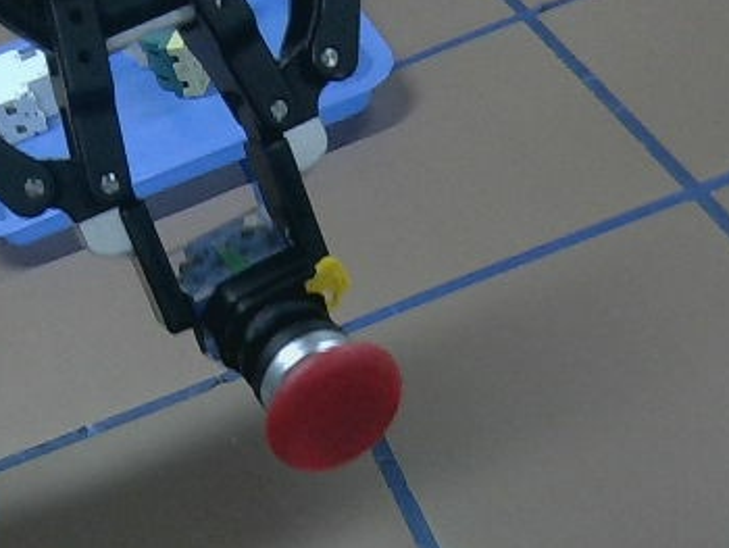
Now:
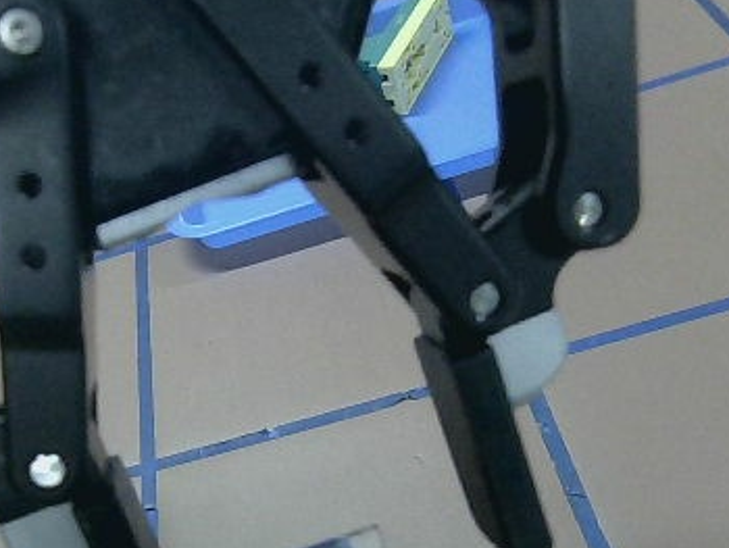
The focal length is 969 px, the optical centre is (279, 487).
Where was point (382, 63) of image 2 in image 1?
[169, 46]
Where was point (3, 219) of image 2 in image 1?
moved
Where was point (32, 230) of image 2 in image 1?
moved
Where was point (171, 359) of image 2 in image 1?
out of view
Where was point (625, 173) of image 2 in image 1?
moved
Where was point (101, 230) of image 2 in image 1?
moved
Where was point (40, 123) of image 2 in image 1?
moved
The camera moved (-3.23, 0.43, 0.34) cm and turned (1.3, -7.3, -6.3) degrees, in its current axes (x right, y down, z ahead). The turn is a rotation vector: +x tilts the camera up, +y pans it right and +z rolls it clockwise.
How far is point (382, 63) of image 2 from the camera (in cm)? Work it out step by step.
In image 1: (169, 46)
Lens distortion: small
With the camera's turn undone = (169, 46) rotated by (-1.3, 7.3, 6.3) degrees = (340, 71)
Parallax in x = 340 − 382 = -42 px
Pixels from centre = 340 − 279 = 61 px
Depth = (focal length × move right − pixels from centre × move ahead) / parallax = (969 × (-3.23) − 61 × 0.34) / (-42) = (-3129.87 − 20.74) / (-42) = -3150.61 / (-42) = 75.0 cm
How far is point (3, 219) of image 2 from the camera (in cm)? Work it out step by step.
In image 1: it moved, so can't triangulate
Estimated depth ≈ 13.0 cm
